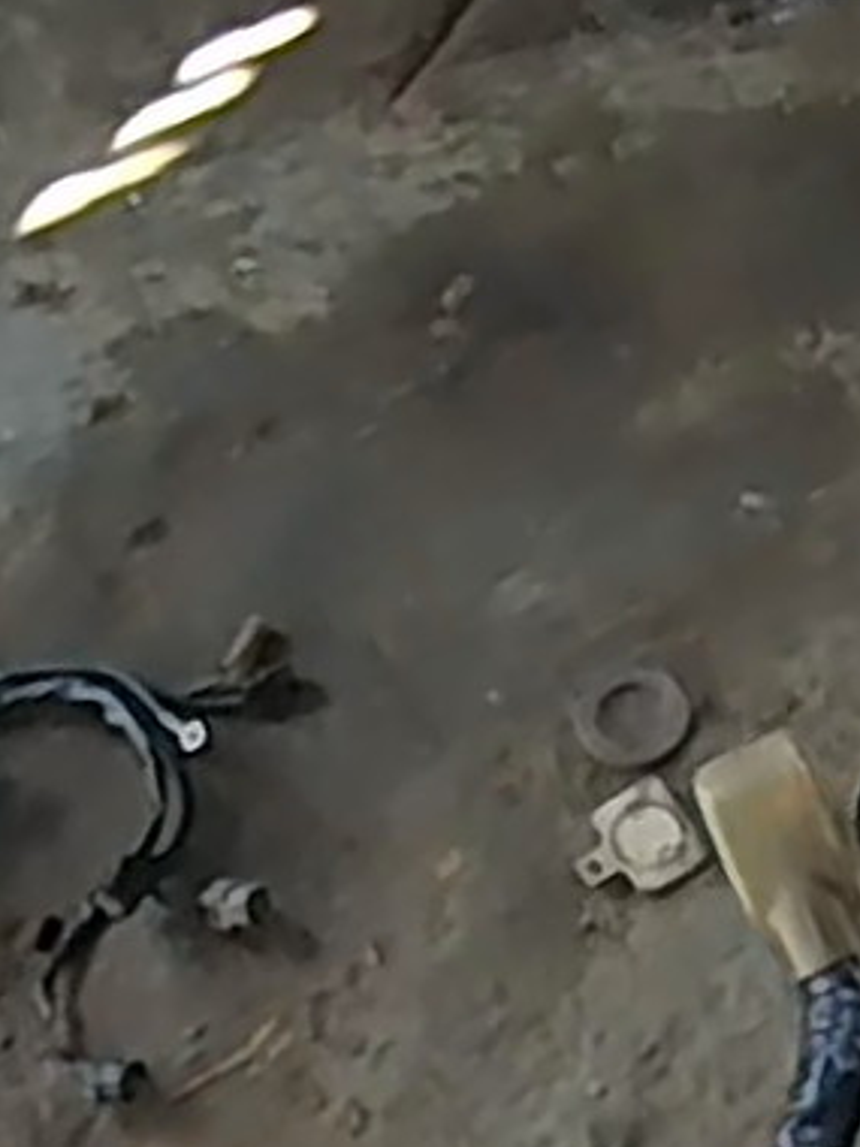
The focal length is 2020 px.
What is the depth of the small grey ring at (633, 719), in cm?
94.9
